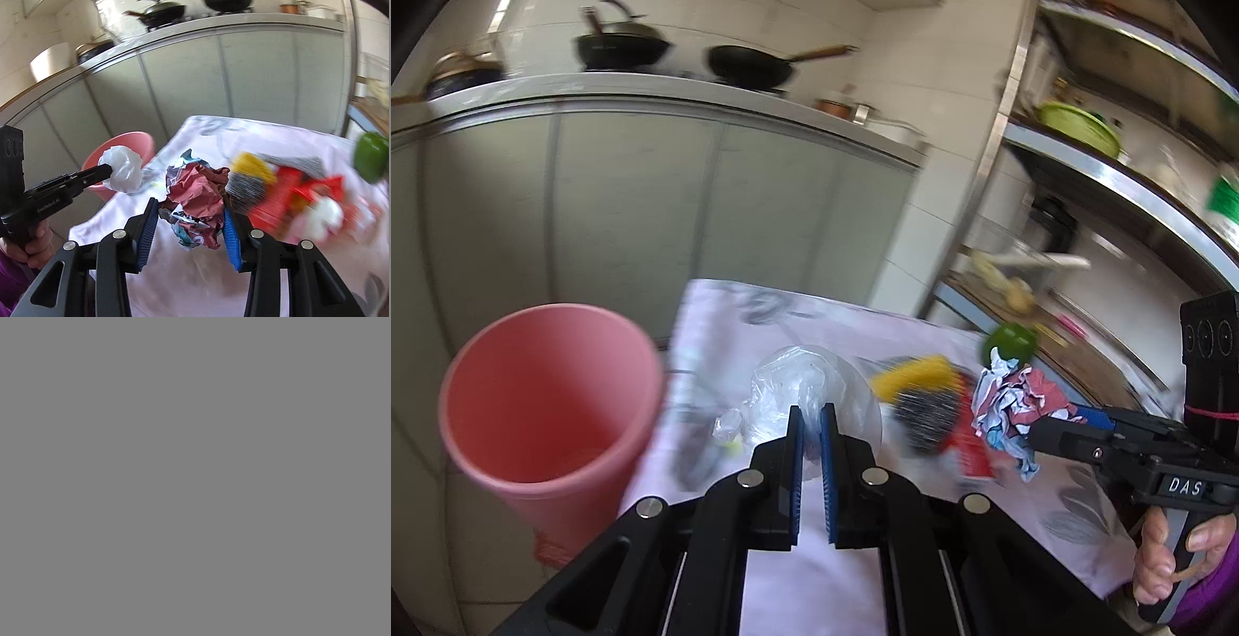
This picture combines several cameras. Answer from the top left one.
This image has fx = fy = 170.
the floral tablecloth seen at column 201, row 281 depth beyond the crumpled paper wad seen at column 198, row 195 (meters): 0.068
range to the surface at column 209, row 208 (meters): 0.105
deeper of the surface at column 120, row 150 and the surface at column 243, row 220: surface at column 120, row 150
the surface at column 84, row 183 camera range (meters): 0.167
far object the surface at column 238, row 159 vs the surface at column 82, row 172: surface at column 238, row 159
